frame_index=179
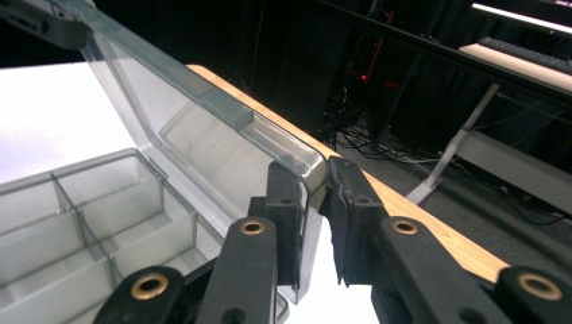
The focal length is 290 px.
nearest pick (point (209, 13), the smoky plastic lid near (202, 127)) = The smoky plastic lid near (202, 127)
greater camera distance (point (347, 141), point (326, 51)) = Point (347, 141)
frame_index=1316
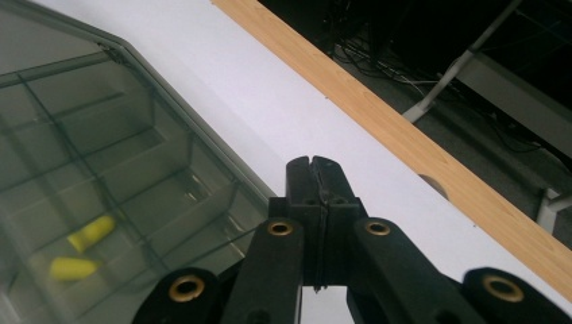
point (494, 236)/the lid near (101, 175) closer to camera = The lid near (101, 175)
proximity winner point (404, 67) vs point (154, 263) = Point (154, 263)
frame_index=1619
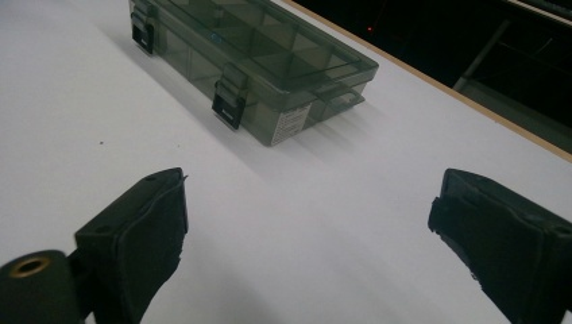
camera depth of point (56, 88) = 0.2 metres
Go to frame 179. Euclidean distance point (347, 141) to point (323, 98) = 0.4 metres
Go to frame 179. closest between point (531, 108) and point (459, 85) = Point (531, 108)
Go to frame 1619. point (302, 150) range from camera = 0.2 metres
